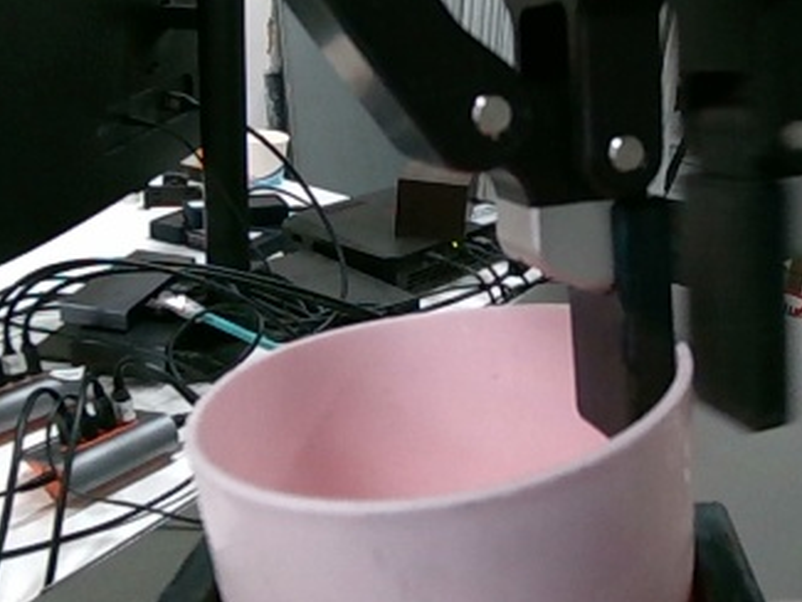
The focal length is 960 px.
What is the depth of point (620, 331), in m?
0.140
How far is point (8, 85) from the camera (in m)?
0.663
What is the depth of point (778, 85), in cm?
13.5
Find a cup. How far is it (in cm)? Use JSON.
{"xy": [450, 566], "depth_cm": 9.6}
